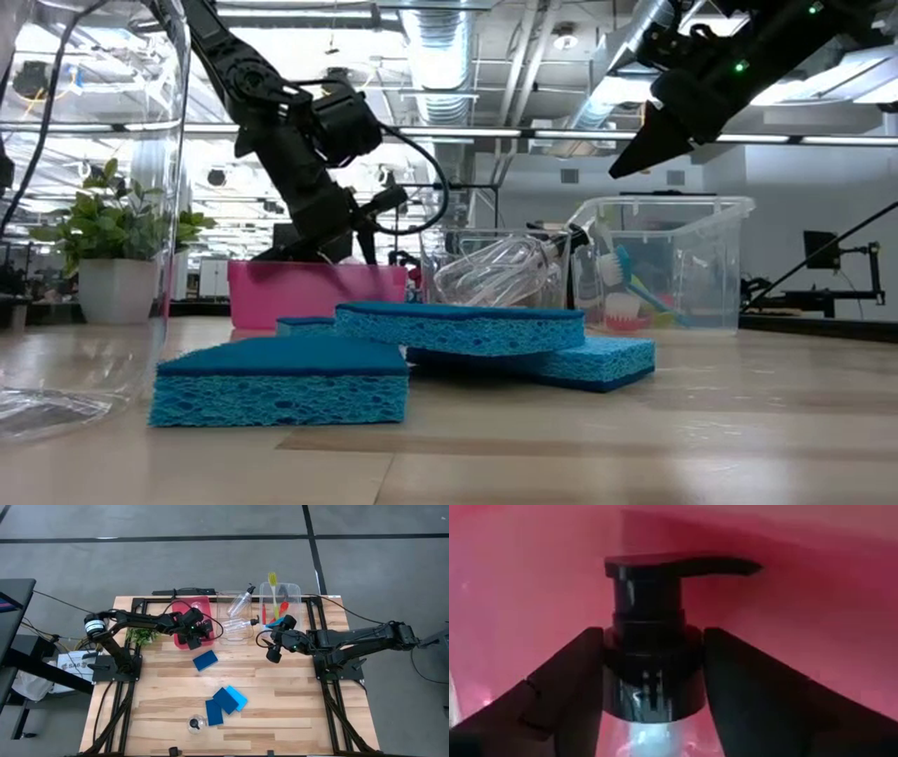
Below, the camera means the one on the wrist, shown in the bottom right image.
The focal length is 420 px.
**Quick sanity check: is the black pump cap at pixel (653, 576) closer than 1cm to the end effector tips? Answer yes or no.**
no

